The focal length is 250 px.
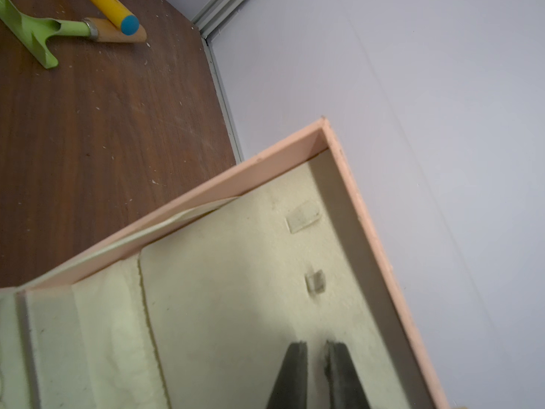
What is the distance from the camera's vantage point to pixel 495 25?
1.041 ft

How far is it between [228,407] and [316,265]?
7.6 cm

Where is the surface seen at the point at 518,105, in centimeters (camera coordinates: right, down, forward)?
(32.9, -12.5, 29.5)

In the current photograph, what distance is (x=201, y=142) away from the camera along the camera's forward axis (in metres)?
0.46

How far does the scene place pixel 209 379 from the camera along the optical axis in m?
0.12

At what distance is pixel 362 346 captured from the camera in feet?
0.31

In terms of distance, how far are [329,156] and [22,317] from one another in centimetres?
18.1

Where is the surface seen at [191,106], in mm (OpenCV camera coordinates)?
(-145, -168, 482)

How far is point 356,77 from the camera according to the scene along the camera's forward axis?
1.382 ft

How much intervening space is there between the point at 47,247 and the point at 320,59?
0.46 m

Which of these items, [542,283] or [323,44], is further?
[323,44]

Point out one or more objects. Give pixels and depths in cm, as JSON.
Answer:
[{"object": "raised lid", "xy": [365, 222], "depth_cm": 8.8}, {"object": "green toy rake", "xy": [38, 29], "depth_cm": 29.0}]

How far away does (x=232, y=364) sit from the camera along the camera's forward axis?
120 mm

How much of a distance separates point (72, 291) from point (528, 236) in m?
0.46

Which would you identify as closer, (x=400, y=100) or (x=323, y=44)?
(x=400, y=100)

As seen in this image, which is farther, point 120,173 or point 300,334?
point 120,173

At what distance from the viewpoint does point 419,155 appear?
35.4 cm

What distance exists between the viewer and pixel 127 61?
39.4 centimetres
